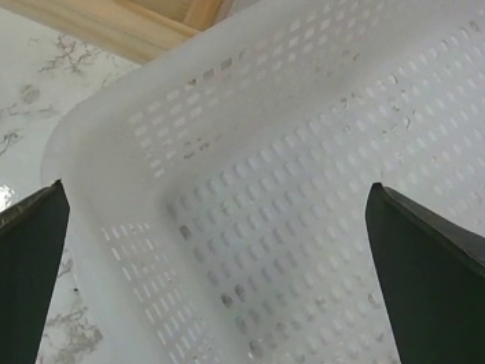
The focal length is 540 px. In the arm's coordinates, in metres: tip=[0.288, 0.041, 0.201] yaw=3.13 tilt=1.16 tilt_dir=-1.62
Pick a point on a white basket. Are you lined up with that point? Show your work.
White basket: at (469, 65)
Spot straight below the gripper: (194, 252)
Offset right in the image ≈ 0.191 m
Offset up in the image ≈ 0.126 m
Image right, in the arm's axes = (cos(yaw), sin(yaw)) = (cos(3.13), sin(3.13)) = (-1.000, 0.012)
Image up, in the arm's axes = (-sin(yaw), cos(yaw)) = (-0.012, -1.000)
Move = offset right × image right + offset up × image up = 0.191 × (-1.000, 0.012) + 0.126 × (-0.012, -1.000) = (-0.193, -0.124) m
New position = tip + move = (0.288, 0.041) + (-0.193, -0.124) = (0.095, -0.083) m
Distance to move = √((-0.193)² + (-0.124)²) = 0.229 m
Lined up (within 0.02 m)? 0.229 ≥ 0.02, so no
